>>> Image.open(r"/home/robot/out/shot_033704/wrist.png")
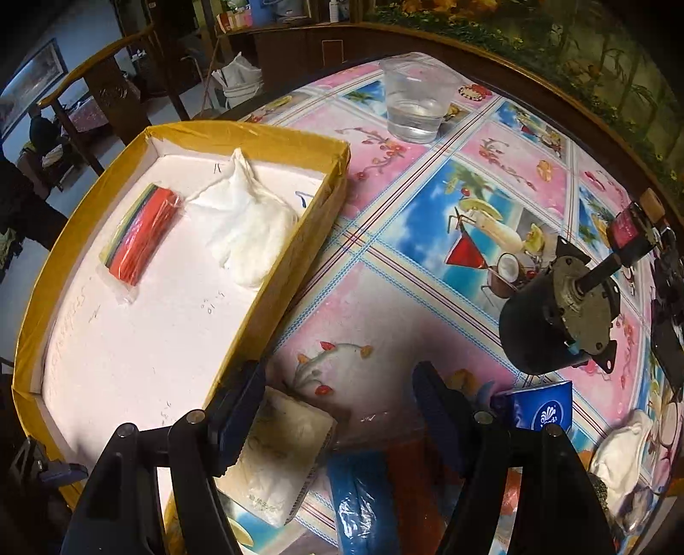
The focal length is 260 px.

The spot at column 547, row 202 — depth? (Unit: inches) Approx. 7.5 inches.
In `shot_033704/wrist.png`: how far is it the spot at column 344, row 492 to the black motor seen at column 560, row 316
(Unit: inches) Approx. 5.1 inches.
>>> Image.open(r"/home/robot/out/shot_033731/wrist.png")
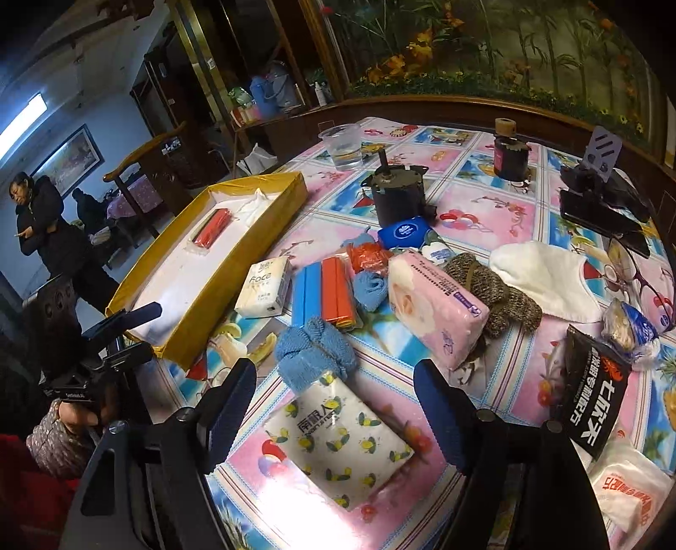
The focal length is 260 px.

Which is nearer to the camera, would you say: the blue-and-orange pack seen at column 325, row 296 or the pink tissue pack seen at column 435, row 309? The pink tissue pack.
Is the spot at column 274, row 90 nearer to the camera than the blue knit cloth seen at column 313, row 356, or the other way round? The blue knit cloth seen at column 313, row 356.
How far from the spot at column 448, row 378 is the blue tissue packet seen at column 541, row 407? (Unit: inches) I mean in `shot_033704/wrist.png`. Approx. 2.4 inches.
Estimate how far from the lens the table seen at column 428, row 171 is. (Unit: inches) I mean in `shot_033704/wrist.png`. Approx. 8.0 inches.
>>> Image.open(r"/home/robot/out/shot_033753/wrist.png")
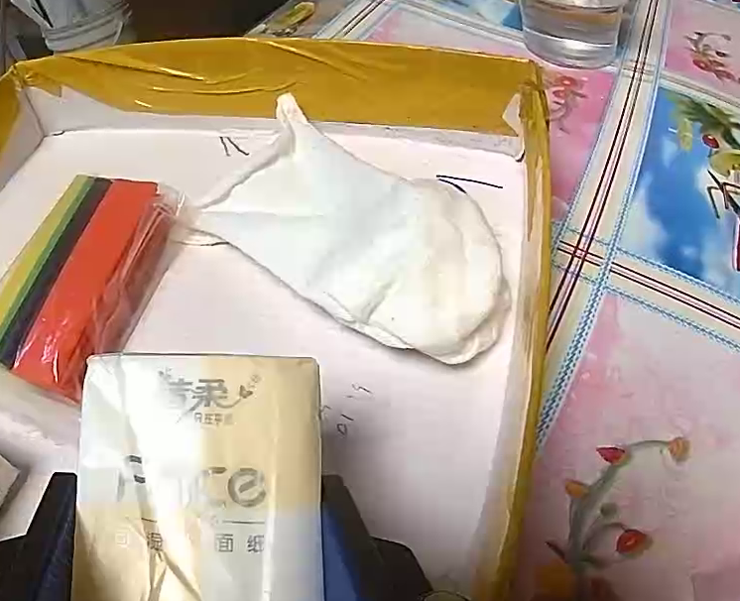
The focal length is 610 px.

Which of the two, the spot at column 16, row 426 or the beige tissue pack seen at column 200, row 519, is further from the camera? The spot at column 16, row 426.
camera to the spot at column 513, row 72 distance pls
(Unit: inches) Approx. 8.0 inches.
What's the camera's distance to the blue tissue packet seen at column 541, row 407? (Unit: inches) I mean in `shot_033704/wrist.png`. Approx. 3.9 inches.
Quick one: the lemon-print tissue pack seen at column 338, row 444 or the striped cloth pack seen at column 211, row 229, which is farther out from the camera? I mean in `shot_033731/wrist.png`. The striped cloth pack.
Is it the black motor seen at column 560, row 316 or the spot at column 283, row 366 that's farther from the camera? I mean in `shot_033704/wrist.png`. The spot at column 283, row 366.
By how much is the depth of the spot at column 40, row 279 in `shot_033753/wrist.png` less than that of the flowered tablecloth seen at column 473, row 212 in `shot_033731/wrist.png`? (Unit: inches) 3.8 inches.
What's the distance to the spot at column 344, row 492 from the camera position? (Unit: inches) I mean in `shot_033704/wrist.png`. Approx. 3.9 inches.
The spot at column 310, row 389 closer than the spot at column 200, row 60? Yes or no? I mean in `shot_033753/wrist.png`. Yes.
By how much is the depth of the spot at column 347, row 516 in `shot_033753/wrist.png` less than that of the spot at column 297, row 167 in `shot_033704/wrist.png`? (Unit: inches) 3.1 inches.
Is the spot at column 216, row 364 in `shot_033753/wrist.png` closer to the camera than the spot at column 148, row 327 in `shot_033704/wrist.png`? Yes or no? Yes.
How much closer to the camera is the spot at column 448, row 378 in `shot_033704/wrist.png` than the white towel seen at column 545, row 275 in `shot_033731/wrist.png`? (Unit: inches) 1.2 inches.
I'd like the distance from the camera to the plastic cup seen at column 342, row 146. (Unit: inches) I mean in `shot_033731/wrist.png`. Approx. 15.9 inches.
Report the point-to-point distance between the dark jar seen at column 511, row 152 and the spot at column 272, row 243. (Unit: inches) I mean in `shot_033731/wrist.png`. Approx. 14.6 inches.
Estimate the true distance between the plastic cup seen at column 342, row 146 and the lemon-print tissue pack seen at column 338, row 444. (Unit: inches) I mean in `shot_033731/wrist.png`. Approx. 17.2 inches.
